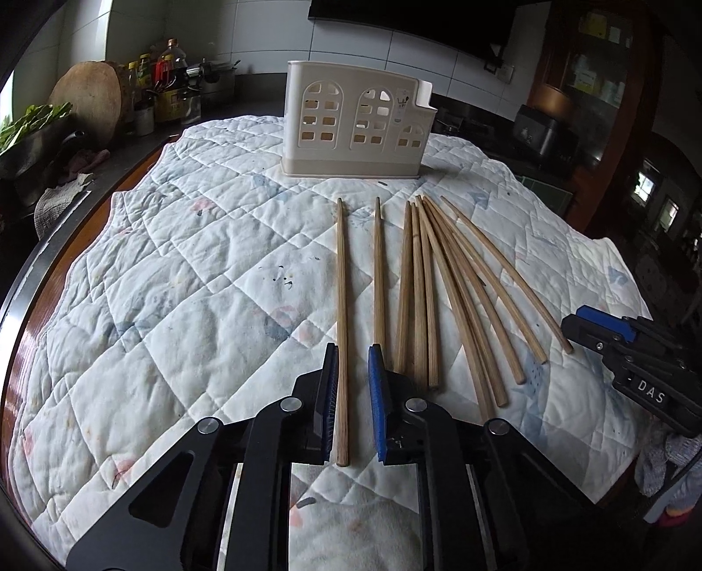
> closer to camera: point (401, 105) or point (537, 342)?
point (537, 342)
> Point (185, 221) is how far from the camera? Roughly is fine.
Its depth is about 9 in.
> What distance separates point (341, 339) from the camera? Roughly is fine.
About 6 in from the camera.
